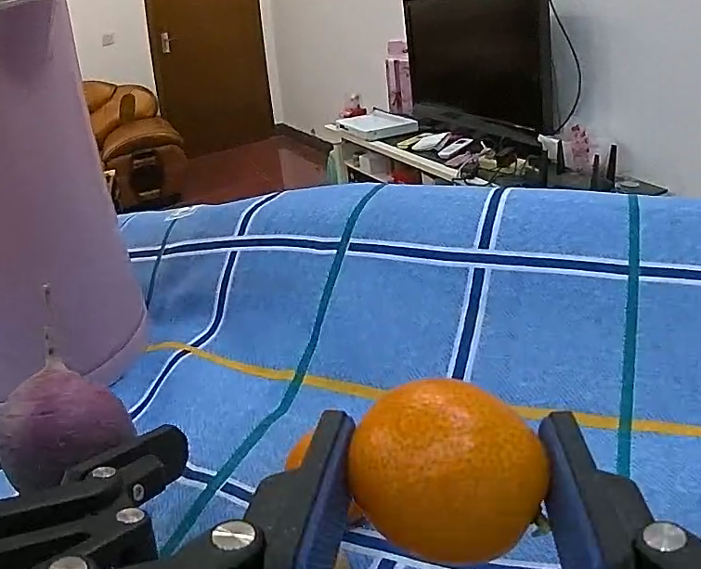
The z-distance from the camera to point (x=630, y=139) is 145.8 cm.
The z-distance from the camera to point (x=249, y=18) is 411.4 cm.
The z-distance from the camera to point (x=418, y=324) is 28.2 cm.
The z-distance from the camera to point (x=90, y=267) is 29.8 cm.
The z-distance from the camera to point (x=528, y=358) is 25.4 cm.
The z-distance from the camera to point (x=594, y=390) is 23.4 cm.
